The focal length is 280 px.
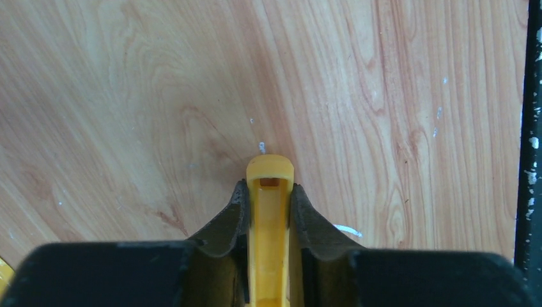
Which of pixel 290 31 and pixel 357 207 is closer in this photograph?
pixel 290 31

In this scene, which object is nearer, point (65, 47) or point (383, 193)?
point (65, 47)

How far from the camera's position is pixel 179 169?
0.494ft

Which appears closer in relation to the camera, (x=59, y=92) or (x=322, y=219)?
(x=322, y=219)

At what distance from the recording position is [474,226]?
0.18 m

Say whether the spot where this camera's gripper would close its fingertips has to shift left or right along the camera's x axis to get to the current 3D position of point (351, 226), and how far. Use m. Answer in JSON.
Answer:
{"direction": "right", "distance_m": 0.048}

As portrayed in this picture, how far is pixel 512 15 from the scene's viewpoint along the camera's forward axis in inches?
4.97

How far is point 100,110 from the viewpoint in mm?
136

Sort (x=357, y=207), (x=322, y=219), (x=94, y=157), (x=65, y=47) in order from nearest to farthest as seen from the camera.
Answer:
1. (x=322, y=219)
2. (x=65, y=47)
3. (x=94, y=157)
4. (x=357, y=207)

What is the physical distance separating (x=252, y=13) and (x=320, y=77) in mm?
42

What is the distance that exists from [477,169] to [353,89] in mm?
91

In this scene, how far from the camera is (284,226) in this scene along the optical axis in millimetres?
134

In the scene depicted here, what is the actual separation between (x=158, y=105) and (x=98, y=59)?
3.2cm

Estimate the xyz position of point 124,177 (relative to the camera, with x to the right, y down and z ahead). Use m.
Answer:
(-0.083, 0.012, 0.151)

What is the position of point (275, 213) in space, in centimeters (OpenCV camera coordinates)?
(0.0, 2.8, 13.3)

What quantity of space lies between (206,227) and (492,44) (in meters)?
0.15

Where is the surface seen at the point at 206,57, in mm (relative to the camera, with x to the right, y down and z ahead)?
(-32, -46, 128)

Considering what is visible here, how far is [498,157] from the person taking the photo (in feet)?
0.51

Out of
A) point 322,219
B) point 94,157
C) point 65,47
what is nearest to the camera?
point 322,219

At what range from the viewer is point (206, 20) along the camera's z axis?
0.399 feet

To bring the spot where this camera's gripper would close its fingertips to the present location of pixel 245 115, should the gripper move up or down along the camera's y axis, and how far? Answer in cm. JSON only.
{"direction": "up", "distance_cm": 3.8}

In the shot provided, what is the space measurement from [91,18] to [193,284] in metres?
0.13

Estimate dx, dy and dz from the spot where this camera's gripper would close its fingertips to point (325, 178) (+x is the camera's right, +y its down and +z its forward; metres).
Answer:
(0.029, -0.005, 0.007)

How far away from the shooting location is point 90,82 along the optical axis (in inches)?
5.12

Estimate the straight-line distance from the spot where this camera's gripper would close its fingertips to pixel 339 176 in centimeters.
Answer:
3.9

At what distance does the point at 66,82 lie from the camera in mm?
129

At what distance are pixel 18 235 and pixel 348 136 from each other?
201 millimetres
